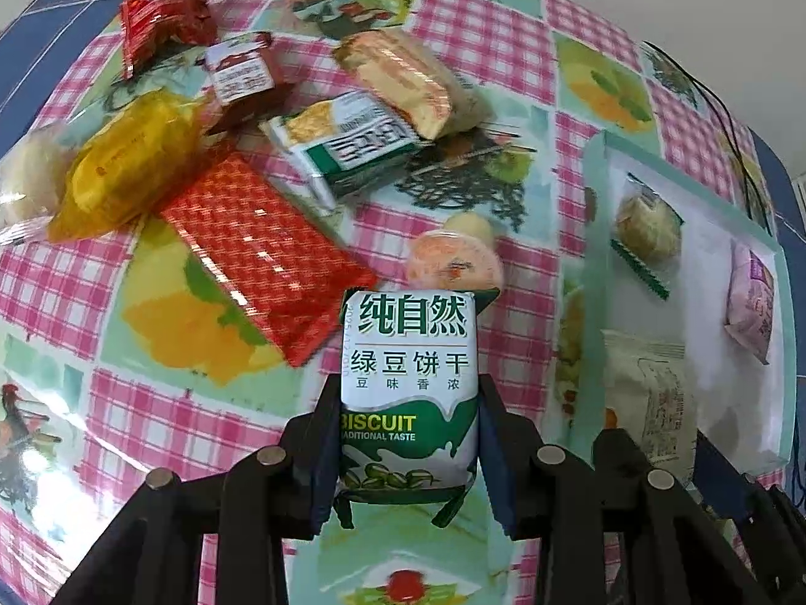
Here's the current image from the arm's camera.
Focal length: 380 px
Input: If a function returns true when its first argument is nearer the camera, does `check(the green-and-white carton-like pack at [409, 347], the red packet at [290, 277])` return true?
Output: yes
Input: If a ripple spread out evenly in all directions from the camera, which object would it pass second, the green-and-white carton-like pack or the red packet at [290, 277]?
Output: the red packet
